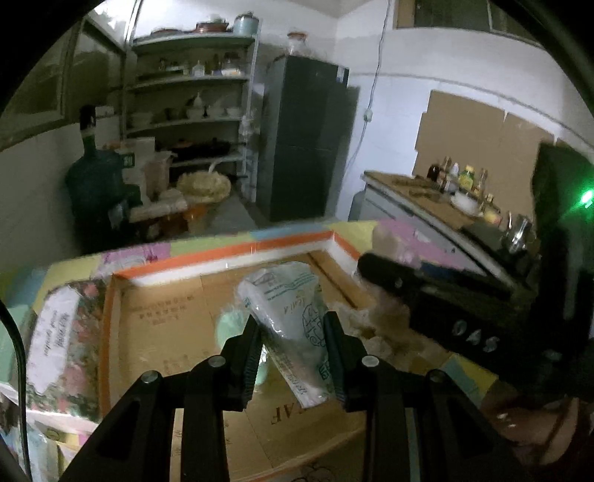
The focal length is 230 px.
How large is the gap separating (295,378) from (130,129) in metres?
1.90

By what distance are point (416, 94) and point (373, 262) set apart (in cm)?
168.3

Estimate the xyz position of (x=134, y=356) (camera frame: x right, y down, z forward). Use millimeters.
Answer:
(-146, 91, 156)

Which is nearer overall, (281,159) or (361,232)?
(361,232)

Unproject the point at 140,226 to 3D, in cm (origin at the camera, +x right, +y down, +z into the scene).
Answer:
(-61.1, -12.6, 74.7)

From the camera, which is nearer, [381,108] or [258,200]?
[381,108]

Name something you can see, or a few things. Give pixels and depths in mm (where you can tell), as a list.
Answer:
- plush (386, 315)
- pale green tissue pack (287, 307): 106 mm
- open cardboard box (167, 318): 199 mm
- floral tissue pack (62, 333)

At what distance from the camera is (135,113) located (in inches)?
43.88

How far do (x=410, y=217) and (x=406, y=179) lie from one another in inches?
10.85

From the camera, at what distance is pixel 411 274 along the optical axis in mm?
109

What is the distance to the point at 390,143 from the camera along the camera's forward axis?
1.45 meters

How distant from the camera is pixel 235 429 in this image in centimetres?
12.8

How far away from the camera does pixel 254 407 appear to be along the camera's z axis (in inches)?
5.75

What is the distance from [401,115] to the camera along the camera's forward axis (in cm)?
127.6

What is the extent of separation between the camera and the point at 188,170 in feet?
5.15

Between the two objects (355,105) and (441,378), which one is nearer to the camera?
(441,378)

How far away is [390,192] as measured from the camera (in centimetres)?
93.2
